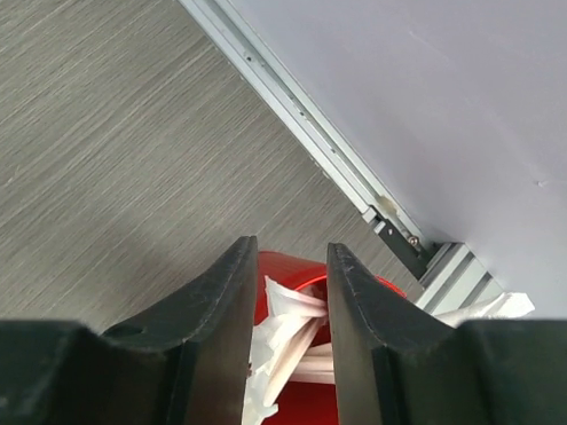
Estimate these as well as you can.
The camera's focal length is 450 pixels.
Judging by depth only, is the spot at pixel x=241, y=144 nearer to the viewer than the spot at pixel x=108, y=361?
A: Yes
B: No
B
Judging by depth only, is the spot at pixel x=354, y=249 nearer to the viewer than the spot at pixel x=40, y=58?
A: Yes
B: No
B
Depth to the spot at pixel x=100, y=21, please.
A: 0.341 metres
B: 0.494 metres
A
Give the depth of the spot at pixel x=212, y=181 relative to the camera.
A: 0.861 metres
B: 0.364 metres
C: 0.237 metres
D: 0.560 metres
B
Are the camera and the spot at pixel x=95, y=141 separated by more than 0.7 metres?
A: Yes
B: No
B
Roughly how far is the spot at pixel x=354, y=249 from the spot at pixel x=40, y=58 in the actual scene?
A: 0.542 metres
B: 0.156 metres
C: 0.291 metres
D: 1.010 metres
C
